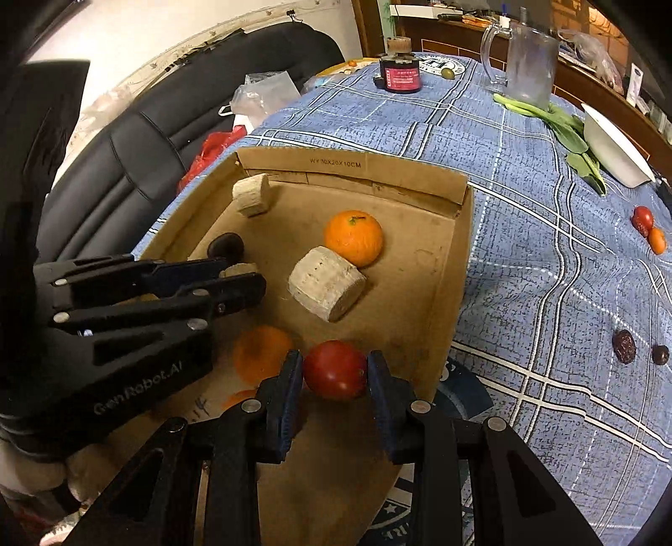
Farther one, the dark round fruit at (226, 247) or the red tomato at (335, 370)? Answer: the dark round fruit
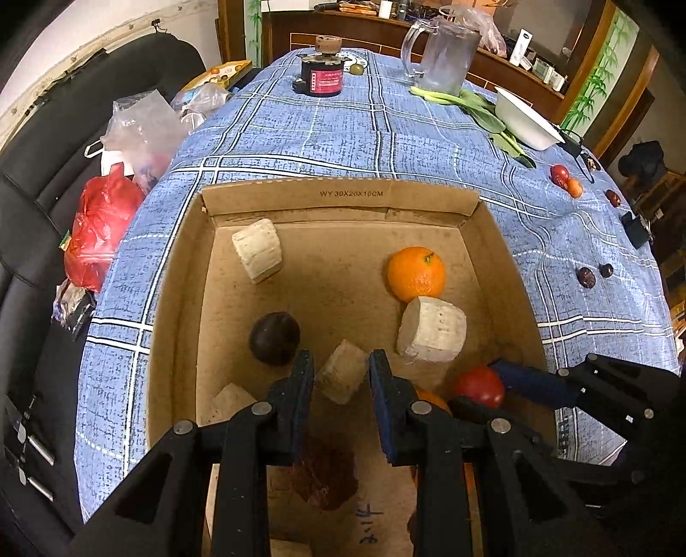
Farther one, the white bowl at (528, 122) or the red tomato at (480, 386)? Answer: the white bowl
